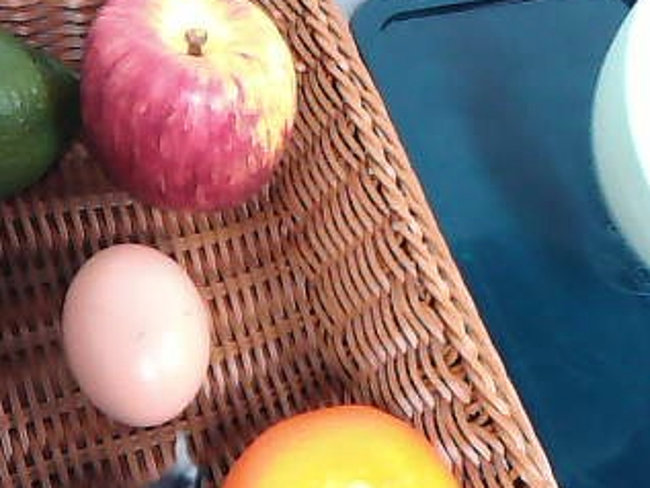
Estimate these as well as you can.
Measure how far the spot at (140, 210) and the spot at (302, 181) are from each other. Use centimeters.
6.0 cm
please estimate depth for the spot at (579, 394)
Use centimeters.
36.8 cm
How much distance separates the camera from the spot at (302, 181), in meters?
0.357 m
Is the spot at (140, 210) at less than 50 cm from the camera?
yes
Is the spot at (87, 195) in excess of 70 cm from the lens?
no
